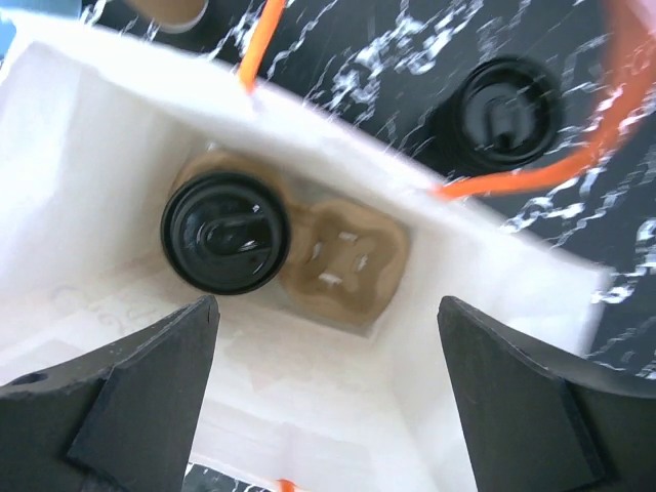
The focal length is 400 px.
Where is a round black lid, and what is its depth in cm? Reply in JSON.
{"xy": [227, 235], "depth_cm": 27.5}
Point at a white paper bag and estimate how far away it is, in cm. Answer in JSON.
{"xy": [320, 407], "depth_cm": 21.2}
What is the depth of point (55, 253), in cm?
19.0
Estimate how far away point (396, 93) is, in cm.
39.3
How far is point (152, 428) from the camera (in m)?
0.093
